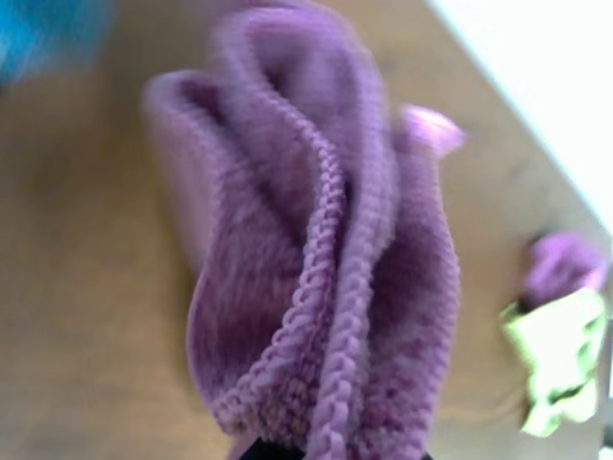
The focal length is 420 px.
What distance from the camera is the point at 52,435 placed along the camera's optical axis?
0.538 ft

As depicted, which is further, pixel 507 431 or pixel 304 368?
pixel 507 431

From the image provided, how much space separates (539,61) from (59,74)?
17.33 inches

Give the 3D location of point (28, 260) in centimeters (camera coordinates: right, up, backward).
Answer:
(-10.2, -1.1, -15.8)

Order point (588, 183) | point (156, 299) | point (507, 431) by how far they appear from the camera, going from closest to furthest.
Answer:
point (156, 299) → point (507, 431) → point (588, 183)

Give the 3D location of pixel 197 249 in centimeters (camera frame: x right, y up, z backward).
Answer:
(-5.1, -0.9, -20.1)

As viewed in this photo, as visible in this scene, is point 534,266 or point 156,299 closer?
point 156,299

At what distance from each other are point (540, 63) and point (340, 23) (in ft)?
0.90

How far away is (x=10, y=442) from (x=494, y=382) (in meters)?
0.42

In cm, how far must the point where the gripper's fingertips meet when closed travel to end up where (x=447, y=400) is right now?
31.5

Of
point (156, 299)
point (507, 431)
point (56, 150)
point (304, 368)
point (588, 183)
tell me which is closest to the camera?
point (304, 368)

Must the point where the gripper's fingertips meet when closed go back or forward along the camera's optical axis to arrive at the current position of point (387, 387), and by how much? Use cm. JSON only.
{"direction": "back", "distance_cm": 2.3}

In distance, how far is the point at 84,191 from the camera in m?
0.17

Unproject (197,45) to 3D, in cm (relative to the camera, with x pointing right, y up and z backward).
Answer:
(-5.2, 8.8, -20.0)

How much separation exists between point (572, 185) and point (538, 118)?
0.564ft

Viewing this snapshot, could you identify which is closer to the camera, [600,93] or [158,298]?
[158,298]

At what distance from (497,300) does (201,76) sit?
1.218 ft

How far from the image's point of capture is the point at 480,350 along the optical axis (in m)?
0.40

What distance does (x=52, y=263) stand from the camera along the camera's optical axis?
0.535 ft

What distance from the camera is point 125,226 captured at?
0.18m

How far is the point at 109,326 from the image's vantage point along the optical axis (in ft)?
0.58

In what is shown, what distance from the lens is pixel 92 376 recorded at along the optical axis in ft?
0.57

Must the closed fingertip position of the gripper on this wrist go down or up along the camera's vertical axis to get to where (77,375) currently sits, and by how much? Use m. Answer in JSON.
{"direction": "down", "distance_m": 0.023}

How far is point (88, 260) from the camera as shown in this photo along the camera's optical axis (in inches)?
6.74

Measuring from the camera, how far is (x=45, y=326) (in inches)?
6.38

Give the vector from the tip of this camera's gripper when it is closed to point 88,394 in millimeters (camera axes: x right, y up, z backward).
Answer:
(-93, -32, -77)

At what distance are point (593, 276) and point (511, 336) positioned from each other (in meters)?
0.14
